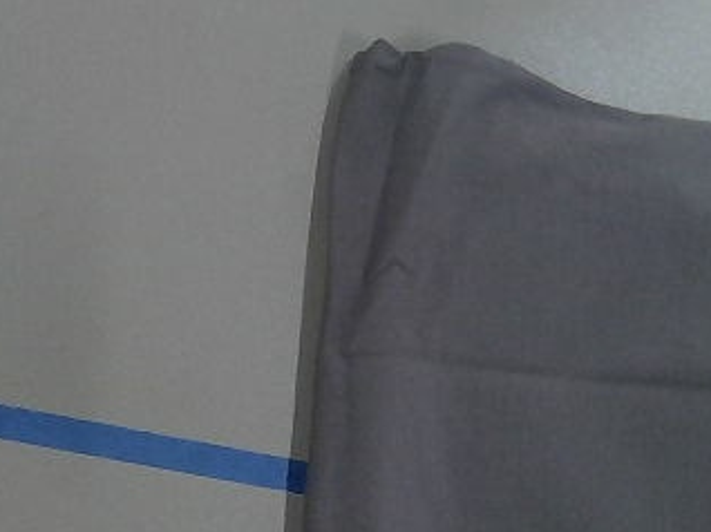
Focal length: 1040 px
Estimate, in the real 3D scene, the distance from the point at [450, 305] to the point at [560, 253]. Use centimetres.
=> 4.5 cm
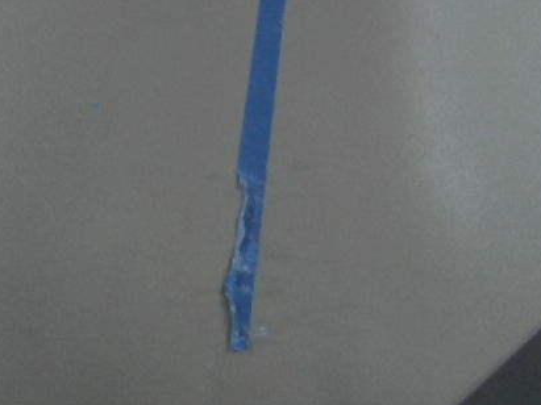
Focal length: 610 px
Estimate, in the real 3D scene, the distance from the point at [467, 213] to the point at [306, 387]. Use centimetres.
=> 7.9 cm
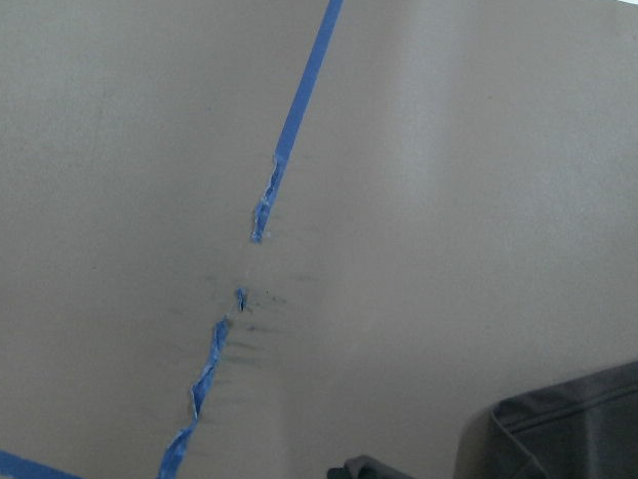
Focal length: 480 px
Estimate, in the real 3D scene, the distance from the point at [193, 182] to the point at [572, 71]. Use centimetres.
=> 27.0 cm
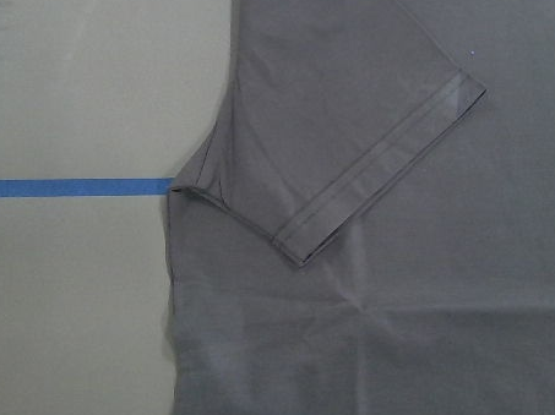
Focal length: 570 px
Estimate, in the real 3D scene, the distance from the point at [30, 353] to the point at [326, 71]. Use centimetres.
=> 23.7 cm
